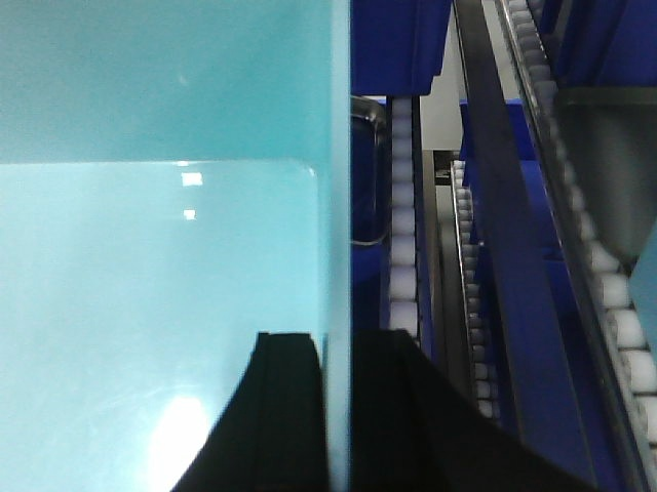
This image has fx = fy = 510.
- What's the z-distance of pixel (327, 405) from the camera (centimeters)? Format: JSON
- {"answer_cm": 8.8}
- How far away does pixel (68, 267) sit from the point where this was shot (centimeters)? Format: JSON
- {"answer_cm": 21.4}
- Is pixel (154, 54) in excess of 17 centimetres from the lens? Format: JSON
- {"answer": true}
